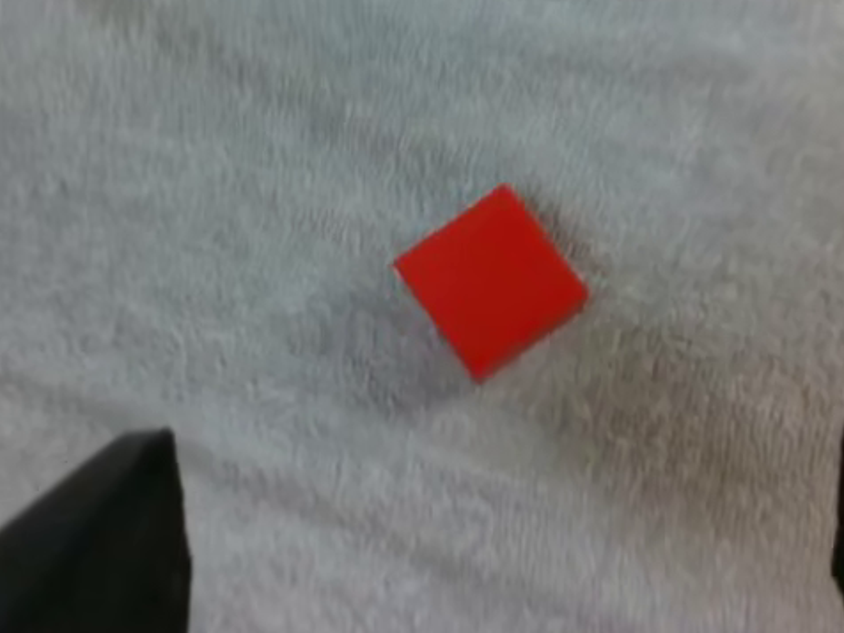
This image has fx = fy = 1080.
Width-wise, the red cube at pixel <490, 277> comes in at 4 centimeters.
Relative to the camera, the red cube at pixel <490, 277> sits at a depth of 28 centimeters.
